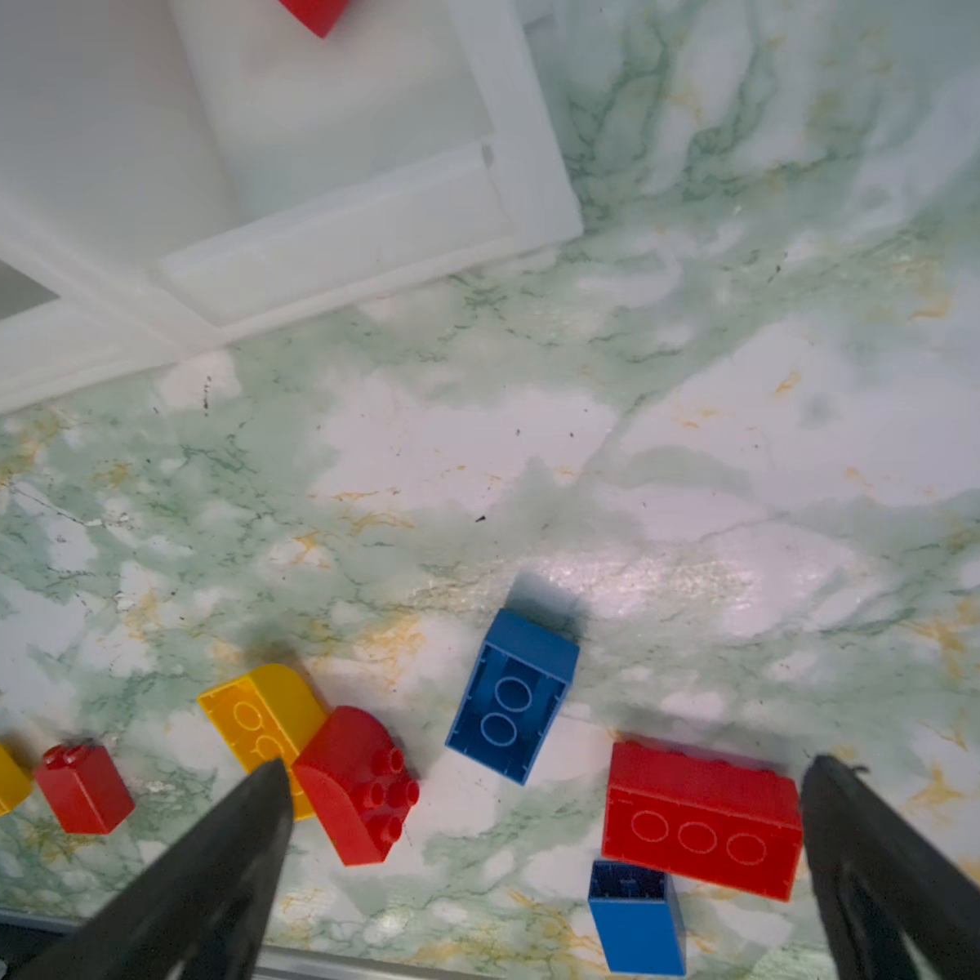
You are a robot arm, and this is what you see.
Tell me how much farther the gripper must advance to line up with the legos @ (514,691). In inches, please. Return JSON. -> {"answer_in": 3.0}
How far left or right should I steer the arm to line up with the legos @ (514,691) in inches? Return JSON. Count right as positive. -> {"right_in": -0.3}
